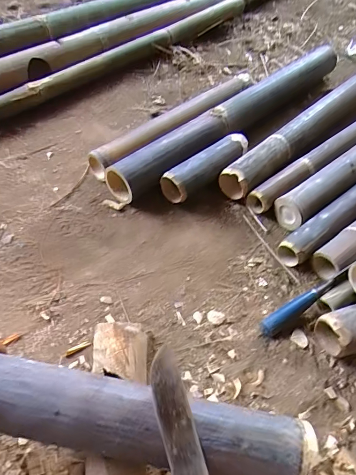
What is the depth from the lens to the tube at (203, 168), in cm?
71.9
